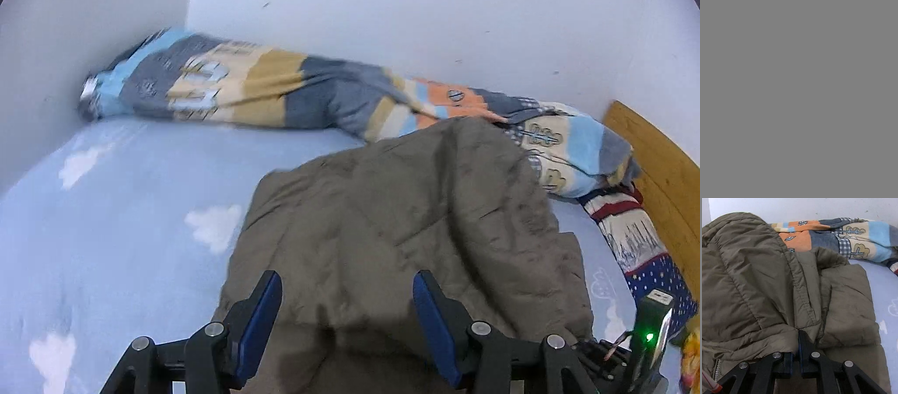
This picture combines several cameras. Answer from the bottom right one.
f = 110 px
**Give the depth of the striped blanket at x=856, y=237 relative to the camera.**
Approximately 378 mm.

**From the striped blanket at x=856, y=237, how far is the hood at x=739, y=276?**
Roughly 485 mm in a straight line.

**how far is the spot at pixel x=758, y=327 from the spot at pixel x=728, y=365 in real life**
75 mm

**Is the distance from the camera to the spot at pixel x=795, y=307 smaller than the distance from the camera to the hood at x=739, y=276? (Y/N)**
N

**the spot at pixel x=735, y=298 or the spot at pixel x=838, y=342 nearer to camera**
The spot at pixel x=735, y=298 is nearer the lens.

